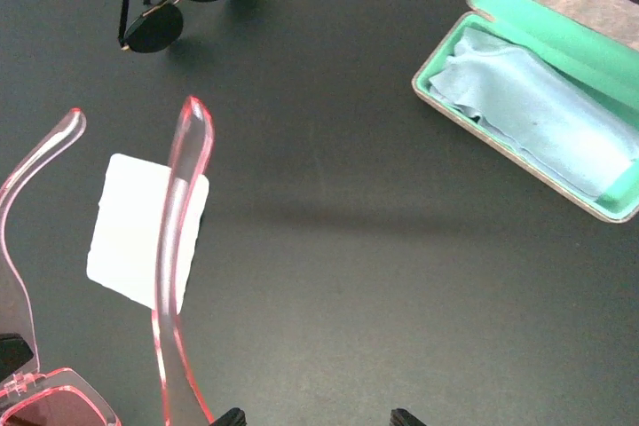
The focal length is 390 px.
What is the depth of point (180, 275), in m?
0.366
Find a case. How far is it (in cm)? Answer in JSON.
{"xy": [632, 79], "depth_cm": 21.4}
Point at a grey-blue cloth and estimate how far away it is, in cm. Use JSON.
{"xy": [496, 82], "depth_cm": 25.4}
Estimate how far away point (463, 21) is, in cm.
26.4
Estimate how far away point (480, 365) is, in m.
0.263
